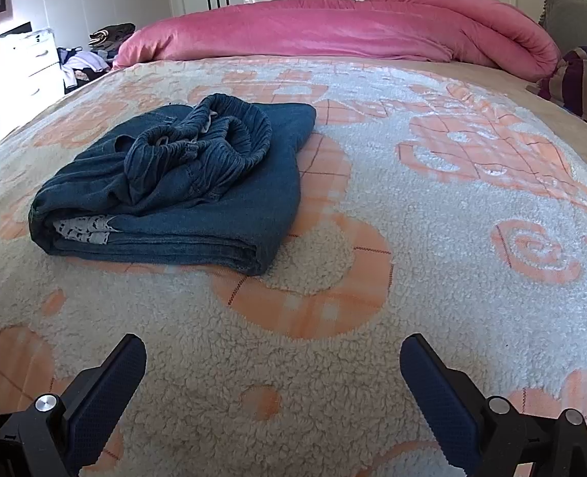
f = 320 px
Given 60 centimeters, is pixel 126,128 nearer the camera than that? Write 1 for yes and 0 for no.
1
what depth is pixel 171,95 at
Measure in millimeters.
467 millimeters
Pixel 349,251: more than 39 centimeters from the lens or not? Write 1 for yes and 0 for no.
0
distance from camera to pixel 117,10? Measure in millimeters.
1844 millimeters
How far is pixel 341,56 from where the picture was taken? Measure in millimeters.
722 millimeters
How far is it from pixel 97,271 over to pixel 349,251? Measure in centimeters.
15.7 centimeters
